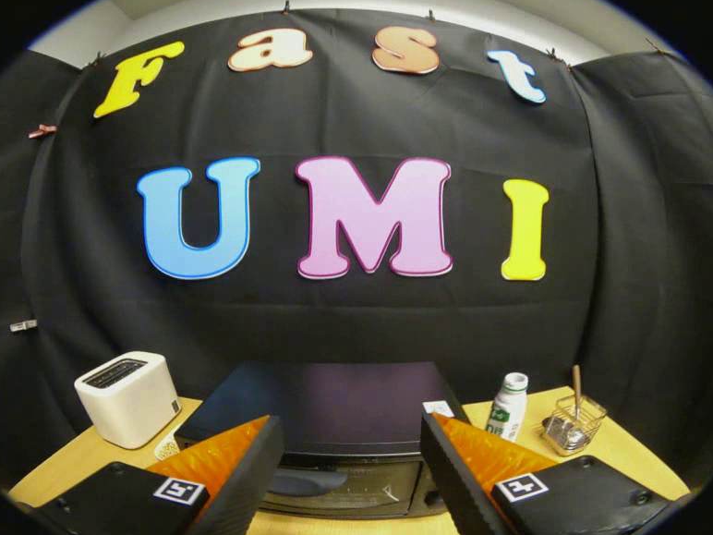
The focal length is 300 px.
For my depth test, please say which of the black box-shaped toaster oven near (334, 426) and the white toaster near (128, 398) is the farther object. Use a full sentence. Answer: In this photo, of the black box-shaped toaster oven near (334, 426) and the white toaster near (128, 398), the more distant one is the white toaster.
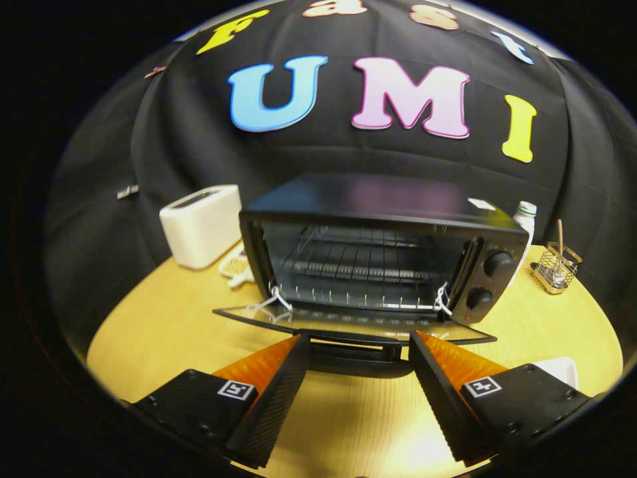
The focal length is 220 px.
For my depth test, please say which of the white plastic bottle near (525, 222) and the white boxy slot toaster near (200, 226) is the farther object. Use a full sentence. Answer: In this photo, of the white plastic bottle near (525, 222) and the white boxy slot toaster near (200, 226), the more distant one is the white boxy slot toaster.
